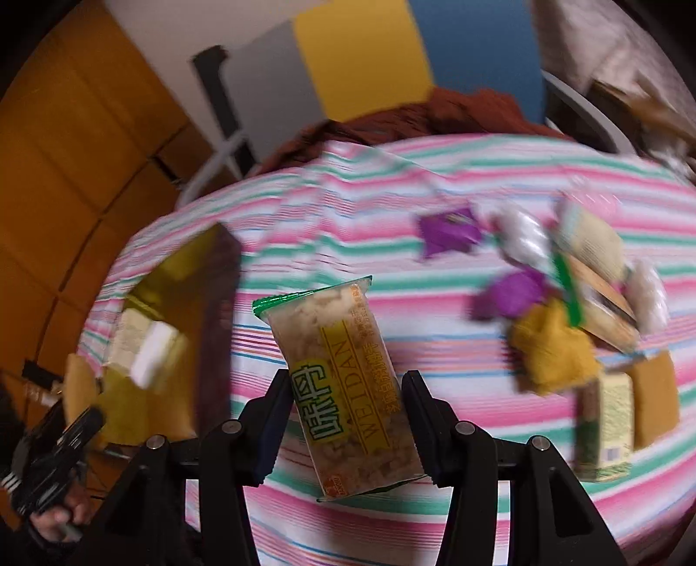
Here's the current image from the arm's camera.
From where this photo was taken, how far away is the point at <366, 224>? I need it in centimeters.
approximately 28.7 cm

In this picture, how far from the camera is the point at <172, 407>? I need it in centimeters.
approximately 25.6 cm

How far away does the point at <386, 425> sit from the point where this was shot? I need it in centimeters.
approximately 10.1 cm

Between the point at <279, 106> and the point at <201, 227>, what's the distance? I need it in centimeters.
approximately 65.2 cm

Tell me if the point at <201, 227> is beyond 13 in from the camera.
yes

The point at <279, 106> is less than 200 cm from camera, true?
yes

